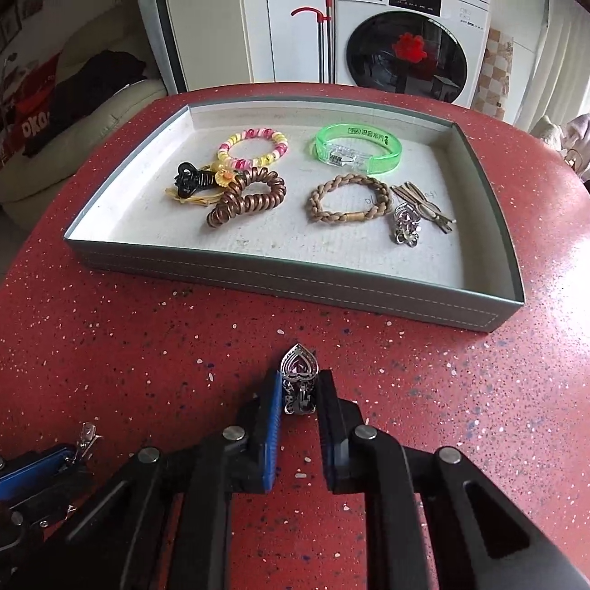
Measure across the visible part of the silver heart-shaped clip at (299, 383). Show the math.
Actual size ≈ 3.4 cm
Opposite edges: (299, 343), (299, 414)
Size in the image = 414 - 343 = 71 px
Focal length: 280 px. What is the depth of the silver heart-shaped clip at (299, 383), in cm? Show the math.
Distance from the camera = focal length * actual size / size in the image = 280 * 3.4 / 71 = 13.4 cm
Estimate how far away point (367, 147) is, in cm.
21.5
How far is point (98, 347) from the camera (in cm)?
14.3
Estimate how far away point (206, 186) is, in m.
0.19
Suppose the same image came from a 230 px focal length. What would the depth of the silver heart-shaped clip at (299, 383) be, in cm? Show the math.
Distance from the camera = focal length * actual size / size in the image = 230 * 3.4 / 71 = 11.0 cm
